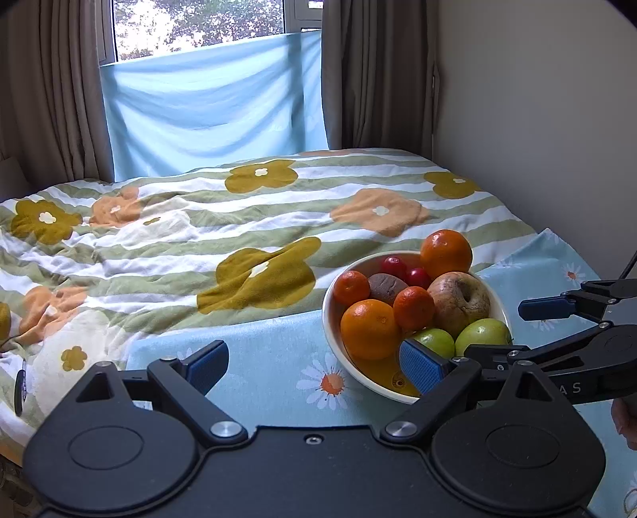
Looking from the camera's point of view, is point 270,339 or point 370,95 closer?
point 270,339

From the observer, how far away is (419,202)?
886 millimetres

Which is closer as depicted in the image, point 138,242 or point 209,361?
point 209,361

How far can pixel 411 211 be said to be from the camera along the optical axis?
2.728 ft

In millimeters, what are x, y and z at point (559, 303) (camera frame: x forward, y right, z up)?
(179, 200, -22)

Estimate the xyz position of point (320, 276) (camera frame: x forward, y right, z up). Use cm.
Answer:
(63.8, 1.4, 0.0)

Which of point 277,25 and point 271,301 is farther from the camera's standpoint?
point 277,25

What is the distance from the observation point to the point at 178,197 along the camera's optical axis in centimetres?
92.7

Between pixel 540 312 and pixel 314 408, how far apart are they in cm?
21.6

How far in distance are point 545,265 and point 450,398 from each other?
462mm

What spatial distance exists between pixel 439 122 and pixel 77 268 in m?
1.647

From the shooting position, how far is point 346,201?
0.895 m

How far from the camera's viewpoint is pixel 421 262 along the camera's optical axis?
320mm

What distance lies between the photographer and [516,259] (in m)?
0.423

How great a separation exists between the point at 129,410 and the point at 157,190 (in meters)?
1.107

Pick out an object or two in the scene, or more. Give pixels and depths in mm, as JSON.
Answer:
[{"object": "flowered striped quilt", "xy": [238, 222], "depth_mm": 832}, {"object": "wall", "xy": [537, 119], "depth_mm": 708}, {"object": "bowl", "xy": [330, 318], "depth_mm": 280}, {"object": "blue sheet", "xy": [210, 104], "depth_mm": 1210}]

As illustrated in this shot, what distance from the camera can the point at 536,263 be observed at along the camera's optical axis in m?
0.387

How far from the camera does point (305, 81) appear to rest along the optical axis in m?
1.265
